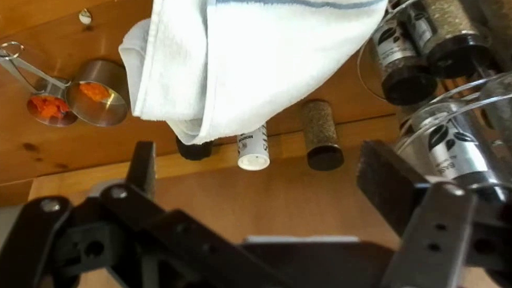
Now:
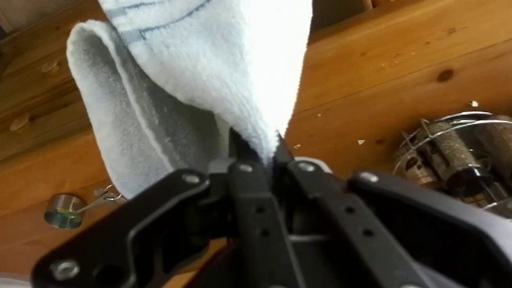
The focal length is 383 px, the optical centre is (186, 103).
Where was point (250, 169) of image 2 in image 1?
on the gripper
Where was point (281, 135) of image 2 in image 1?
moved
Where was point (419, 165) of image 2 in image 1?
[396, 37]
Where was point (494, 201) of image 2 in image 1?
[484, 81]
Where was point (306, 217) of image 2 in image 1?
on the gripper
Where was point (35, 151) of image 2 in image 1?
out of view
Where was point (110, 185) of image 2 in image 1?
[9, 44]
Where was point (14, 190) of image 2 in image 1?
out of view
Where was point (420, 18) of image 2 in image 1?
out of view
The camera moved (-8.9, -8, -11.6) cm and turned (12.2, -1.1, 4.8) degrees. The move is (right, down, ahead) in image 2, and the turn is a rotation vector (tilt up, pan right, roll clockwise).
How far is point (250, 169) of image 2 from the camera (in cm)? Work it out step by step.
Match in image 1: it moves with the camera, so can't triangulate
Depth ≈ 12.6 cm
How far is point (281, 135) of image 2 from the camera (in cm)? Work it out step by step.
Match in image 1: it moved, so can't triangulate
Depth ≈ 14.6 cm
